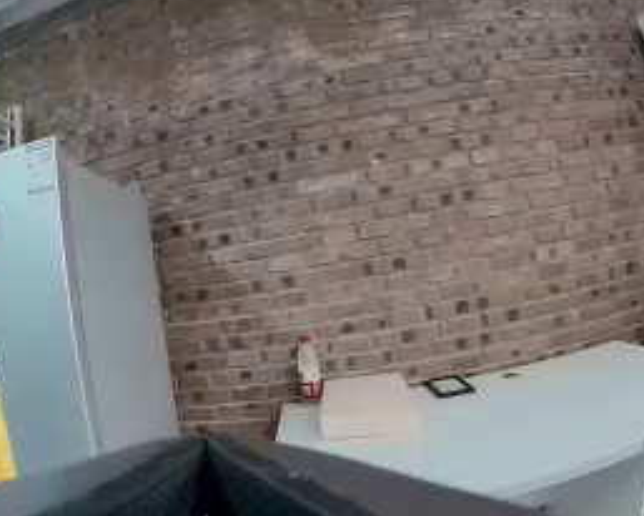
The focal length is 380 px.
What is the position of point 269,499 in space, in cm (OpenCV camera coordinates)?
(-0.9, 5.7, 8.0)

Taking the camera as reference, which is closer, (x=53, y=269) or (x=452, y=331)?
(x=53, y=269)

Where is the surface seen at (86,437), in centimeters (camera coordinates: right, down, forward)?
(-42.8, 35.4, 58.5)

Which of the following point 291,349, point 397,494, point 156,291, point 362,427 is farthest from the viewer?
point 291,349

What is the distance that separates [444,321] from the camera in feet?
4.157

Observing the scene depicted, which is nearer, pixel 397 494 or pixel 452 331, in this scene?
pixel 397 494

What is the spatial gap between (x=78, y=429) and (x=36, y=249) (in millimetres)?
367

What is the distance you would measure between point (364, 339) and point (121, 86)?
4.185 feet

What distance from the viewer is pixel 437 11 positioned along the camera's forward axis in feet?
4.312

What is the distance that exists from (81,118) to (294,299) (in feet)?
3.491

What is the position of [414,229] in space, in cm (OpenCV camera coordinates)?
(30.4, -9.2, 127.1)

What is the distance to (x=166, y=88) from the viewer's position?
48.32 inches

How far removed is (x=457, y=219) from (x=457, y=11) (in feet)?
2.618

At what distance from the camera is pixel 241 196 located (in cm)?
123.4

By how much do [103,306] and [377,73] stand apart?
1158 millimetres

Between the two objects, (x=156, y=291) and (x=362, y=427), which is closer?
(x=362, y=427)

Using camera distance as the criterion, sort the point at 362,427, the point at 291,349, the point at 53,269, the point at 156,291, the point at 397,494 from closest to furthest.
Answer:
the point at 397,494, the point at 53,269, the point at 362,427, the point at 156,291, the point at 291,349

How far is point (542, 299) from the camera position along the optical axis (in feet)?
4.247

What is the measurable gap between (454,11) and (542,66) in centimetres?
38.6

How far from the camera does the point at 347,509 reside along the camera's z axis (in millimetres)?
71

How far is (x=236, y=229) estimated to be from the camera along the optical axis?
1228 millimetres

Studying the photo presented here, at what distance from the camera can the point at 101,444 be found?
62.3 centimetres

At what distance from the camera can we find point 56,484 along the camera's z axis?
6.2cm
